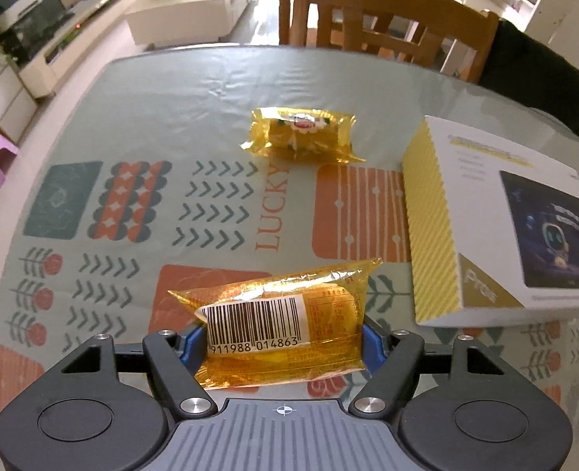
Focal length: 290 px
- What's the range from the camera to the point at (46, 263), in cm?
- Approximately 24.0 centimeters
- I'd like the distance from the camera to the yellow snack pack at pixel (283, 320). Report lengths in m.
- Approximately 0.118 meters
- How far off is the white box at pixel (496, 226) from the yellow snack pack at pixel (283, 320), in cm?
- Approximately 19.1 centimeters
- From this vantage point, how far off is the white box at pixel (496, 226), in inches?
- Approximately 7.7 inches
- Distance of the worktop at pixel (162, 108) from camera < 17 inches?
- Yes
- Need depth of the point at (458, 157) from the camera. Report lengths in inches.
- Approximately 8.7 inches
